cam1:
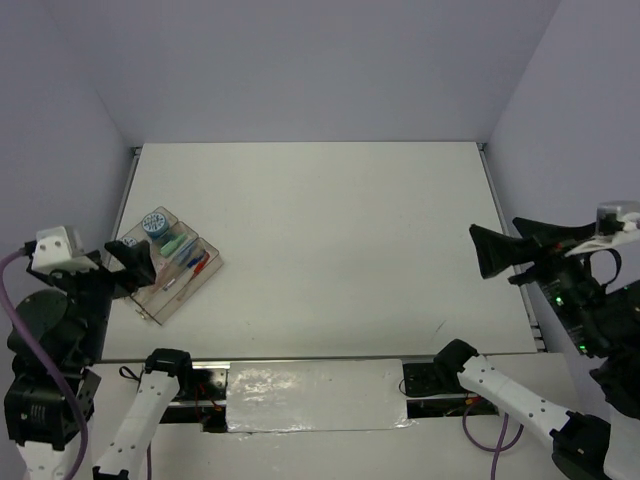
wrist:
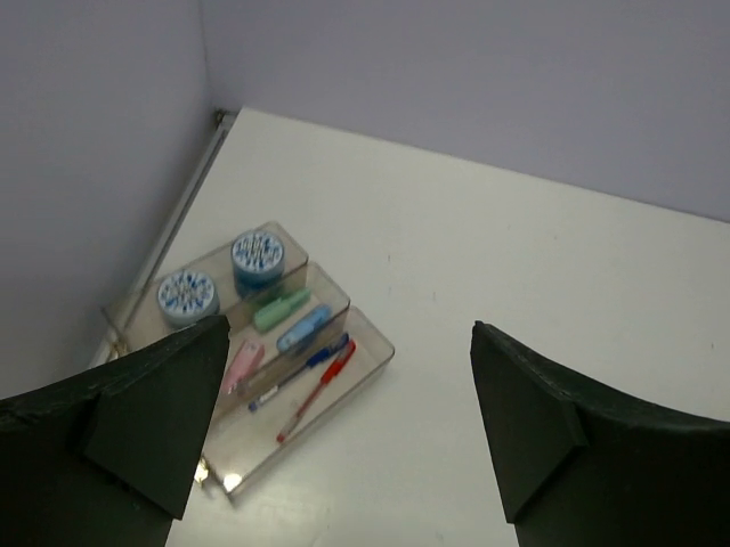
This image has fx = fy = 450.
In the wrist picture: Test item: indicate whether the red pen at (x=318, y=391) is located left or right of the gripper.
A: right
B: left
B
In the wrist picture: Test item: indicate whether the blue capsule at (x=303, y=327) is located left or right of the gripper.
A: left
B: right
A
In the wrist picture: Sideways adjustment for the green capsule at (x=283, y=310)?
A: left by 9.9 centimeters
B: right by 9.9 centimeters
A
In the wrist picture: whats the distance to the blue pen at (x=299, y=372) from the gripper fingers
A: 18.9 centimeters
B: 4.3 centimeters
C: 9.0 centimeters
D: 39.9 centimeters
D
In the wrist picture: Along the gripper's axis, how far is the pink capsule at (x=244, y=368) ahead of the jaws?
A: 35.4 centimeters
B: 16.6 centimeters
B
